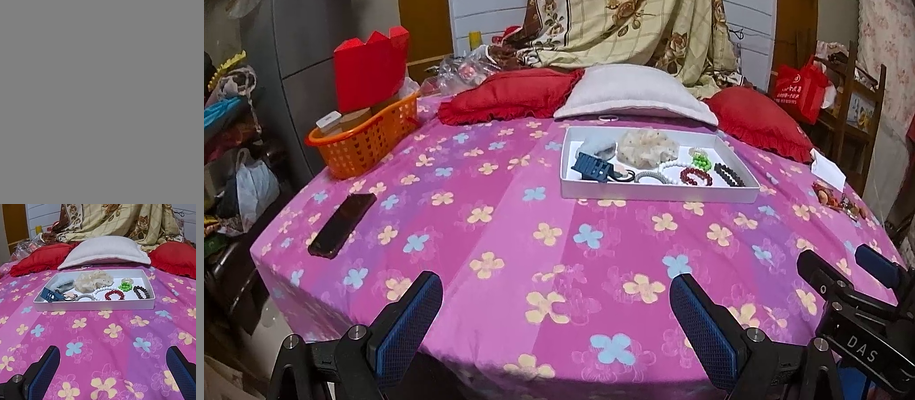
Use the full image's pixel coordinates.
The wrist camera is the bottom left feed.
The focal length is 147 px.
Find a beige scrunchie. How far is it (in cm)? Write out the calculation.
Pixel: (94, 281)
Edge pixels: (73, 286), (112, 277)
Span in pixels = sqrt((112 - 73)**2 + (286 - 277)**2) = 40 px
Actual span ~ 13.6 cm
Distance from the camera = focal length * actual span / span in pixels = 147 * 13.6 / 40 = 50.0 cm
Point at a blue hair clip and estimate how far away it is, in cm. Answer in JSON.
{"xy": [49, 294], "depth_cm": 36.6}
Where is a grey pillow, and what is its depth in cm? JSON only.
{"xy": [107, 253], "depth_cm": 61.9}
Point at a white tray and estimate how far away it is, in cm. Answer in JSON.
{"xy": [95, 305], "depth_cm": 36.7}
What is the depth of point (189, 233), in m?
1.13
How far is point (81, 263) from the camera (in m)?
0.63
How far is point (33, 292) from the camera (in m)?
0.48
